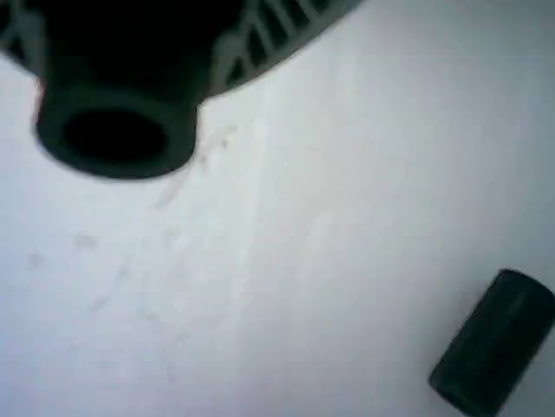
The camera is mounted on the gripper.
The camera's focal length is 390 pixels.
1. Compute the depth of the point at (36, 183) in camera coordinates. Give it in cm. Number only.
26.7
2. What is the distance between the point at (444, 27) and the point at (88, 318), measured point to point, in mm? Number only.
319
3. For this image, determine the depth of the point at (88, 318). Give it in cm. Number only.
27.5
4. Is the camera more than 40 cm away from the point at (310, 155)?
no
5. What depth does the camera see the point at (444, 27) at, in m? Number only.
0.271
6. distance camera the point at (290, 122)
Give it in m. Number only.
0.272
